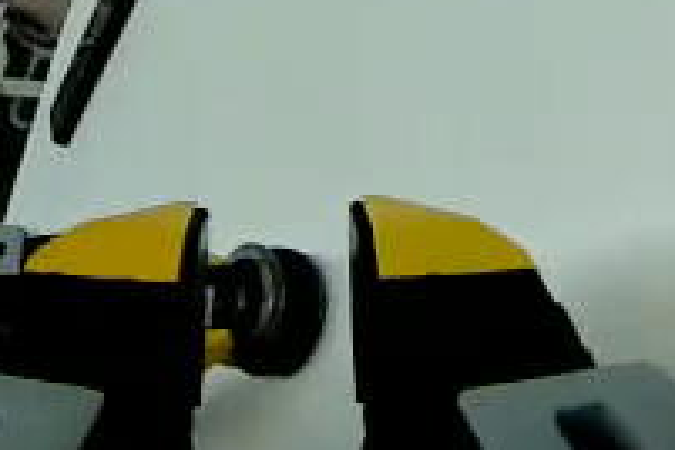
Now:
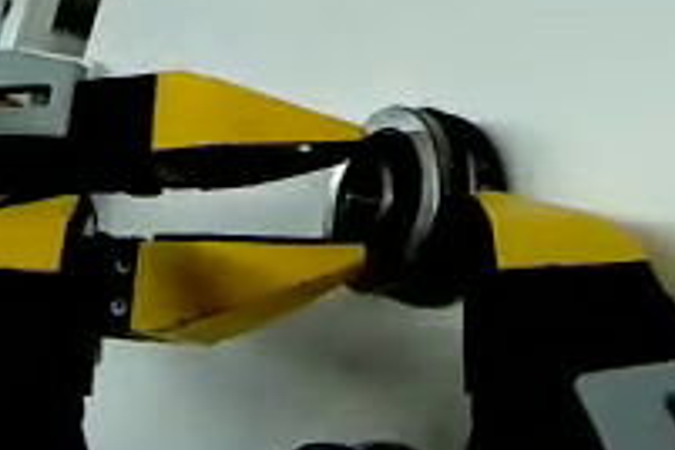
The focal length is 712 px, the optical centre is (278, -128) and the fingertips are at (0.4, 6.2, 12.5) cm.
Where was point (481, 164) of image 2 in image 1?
[306, 284]
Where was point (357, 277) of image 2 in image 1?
[228, 355]
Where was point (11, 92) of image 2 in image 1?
out of view
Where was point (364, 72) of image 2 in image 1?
[234, 224]
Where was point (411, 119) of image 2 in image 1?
[258, 252]
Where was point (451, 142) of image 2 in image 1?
[284, 268]
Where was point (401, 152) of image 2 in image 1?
[250, 275]
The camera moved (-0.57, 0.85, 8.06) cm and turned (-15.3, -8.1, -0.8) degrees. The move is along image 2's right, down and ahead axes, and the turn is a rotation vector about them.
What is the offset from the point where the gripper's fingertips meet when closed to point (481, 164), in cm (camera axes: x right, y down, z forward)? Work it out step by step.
In image 1: (306, 284)
Lens distortion: too large to triangulate
Depth: about 13.1 cm
Right of the camera: about 4.1 cm
Down from the camera: about 5.9 cm
From the fingertips = (right, down, depth) - fingertips = (4.1, 5.9, 13.1) - (0.4, 6.2, 12.5) = (3.7, -0.3, 0.6) cm
If I closed now, would that point be between the fingertips? maybe
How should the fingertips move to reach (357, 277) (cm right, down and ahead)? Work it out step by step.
In image 1: (228, 355)
Lens distortion: too large to triangulate
Depth: about 13.1 cm
Right of the camera: about 1.6 cm
Down from the camera: about 8.5 cm
From the fingertips = (right, down, depth) - fingertips = (1.6, 8.5, 13.1) - (0.4, 6.2, 12.5) = (1.2, 2.3, 0.6) cm
If I closed now, would that point be between the fingertips? no
